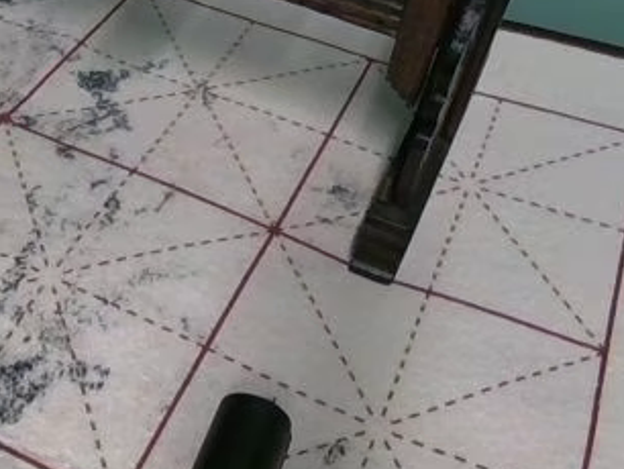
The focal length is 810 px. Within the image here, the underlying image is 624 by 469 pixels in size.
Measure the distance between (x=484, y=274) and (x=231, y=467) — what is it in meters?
0.108

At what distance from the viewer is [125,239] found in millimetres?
237

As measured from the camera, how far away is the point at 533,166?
287 mm

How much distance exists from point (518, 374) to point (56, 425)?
125mm

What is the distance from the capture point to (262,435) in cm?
18.7

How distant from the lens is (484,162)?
28.7cm

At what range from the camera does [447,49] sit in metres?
0.212

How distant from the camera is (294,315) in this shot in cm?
23.0

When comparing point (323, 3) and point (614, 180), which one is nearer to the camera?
point (323, 3)

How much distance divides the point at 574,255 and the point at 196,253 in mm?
115

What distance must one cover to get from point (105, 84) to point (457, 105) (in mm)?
125

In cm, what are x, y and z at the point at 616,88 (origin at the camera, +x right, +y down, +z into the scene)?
(11.0, -5.3, 32.2)

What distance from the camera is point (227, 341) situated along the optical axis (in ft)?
0.722

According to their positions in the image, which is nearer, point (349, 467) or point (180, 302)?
point (349, 467)

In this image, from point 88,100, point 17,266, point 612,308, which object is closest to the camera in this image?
point 17,266

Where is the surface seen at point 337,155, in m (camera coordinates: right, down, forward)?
(0.008, -0.026, 0.279)

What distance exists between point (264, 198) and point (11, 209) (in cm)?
8.0

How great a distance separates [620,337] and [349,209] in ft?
0.281

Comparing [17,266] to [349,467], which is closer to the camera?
[349,467]

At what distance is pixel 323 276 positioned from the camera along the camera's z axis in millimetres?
242

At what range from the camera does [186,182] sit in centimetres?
25.8

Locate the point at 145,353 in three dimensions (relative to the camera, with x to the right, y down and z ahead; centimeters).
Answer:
(-4.5, 3.2, 21.3)

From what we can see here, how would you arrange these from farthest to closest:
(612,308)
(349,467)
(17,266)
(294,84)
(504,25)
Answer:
1. (504,25)
2. (294,84)
3. (612,308)
4. (17,266)
5. (349,467)
